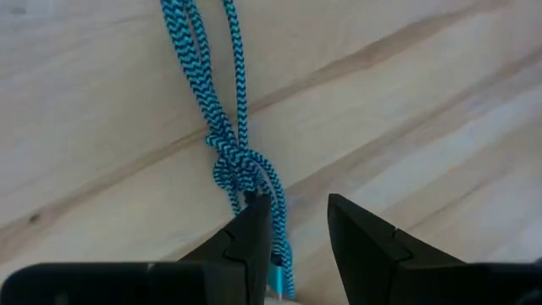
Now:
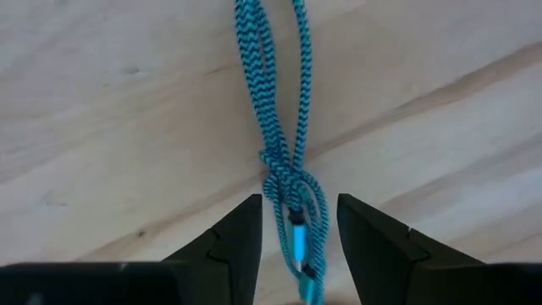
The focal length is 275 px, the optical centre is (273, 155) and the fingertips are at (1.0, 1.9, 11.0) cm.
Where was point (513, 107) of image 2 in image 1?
[418, 75]
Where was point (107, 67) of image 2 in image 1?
out of view
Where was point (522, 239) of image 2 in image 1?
[441, 207]
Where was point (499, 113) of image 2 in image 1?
[408, 81]
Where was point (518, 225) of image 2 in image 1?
[438, 194]
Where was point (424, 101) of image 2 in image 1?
[341, 65]
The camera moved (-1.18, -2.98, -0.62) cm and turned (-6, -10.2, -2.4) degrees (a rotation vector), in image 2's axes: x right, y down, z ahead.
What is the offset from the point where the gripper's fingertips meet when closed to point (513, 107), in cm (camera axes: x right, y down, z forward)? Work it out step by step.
In image 1: (418, 75)
Lens distortion: small
With the camera's turn undone = (418, 75) rotated by (6, 10.2, 2.4) degrees = (500, 38)
Parallax in y = 38 - 107 = -69 px
Pixels from centre = 38 - 155 = -117 px
Depth = (focal length * move down - pixels from centre * move ahead) / parallax = (275 * (-2.98) - (-117) * (-0.62)) / (-69) = (-819.5 - 72.54) / (-69) = -892.04 / (-69) = 12.9 cm
Right of the camera = (x - centre x) * depth / focal length = (513 - 273) * 12.9 / 275 = 11.3 cm
Down from the camera = (y - centre y) * depth / focal length = (107 - 155) * 12.9 / 275 = -2.3 cm
Offset = (right, down, depth) - fingertips = (11.3, -2.3, 12.9) - (1.0, 1.9, 11.0) = (10.3, -4.2, 1.9) cm
Between the fingers? no
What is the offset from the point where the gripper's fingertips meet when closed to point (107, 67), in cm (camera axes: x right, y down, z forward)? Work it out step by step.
In image 1: out of view, so can't triangulate
Depth ~ 10.5 cm
Right of the camera = (x - centre x) * depth / focal length = (107 - 273) * 10.5 / 275 = -6.3 cm
Down from the camera = (y - centre y) * depth / focal length = (67 - 155) * 10.5 / 275 = -3.4 cm
Offset = (right, down, depth) - fingertips = (-6.3, -3.4, 10.5) - (1.0, 1.9, 11.0) = (-7.3, -5.3, -0.5) cm
Between the fingers? no
